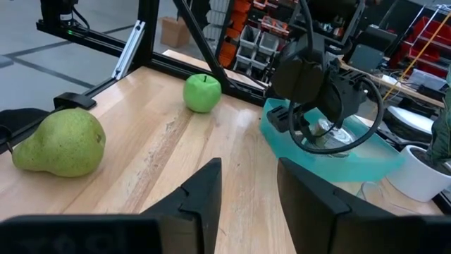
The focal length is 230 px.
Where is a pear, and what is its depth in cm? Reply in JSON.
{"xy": [61, 151], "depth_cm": 24.4}
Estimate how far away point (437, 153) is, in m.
0.44
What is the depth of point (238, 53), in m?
2.17
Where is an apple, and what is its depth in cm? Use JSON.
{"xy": [202, 92], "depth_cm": 45.3}
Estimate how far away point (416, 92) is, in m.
1.90
